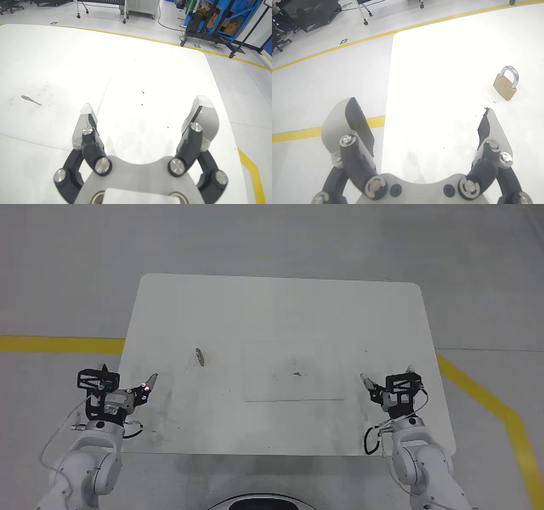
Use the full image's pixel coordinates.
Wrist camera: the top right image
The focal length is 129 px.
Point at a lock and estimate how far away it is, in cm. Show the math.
Location: (506, 86)
Edge pixels: (496, 75), (516, 88)
Size in pixels = sqrt((516 - 496)^2 + (88 - 75)^2) = 24 px
Real size: about 4.3 cm
Distance from the camera = focal length * real size / size in pixels = 129 * 4.3 / 24 = 23.1 cm
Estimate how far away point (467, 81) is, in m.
0.29
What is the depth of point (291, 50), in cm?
256.0
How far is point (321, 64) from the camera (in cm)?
190.4
